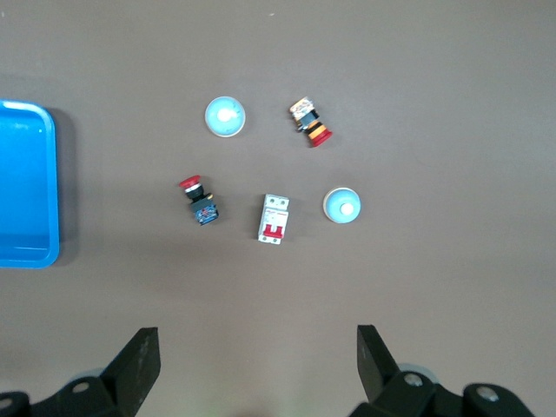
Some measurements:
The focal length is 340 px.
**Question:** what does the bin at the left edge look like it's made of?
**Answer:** shiny plastic

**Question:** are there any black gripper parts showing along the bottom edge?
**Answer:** yes, two black gripper parts show at the bottom.

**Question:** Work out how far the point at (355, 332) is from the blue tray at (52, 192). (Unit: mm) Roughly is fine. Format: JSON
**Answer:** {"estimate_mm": 583}

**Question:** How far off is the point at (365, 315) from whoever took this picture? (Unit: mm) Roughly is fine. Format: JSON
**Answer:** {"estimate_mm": 643}

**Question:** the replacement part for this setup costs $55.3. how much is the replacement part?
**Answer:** $55.3

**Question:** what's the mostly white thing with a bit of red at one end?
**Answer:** a small toy-like block figure

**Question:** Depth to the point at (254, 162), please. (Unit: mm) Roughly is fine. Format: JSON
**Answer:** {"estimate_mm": 574}

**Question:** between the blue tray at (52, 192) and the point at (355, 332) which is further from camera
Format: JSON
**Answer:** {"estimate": "point at (355, 332)"}

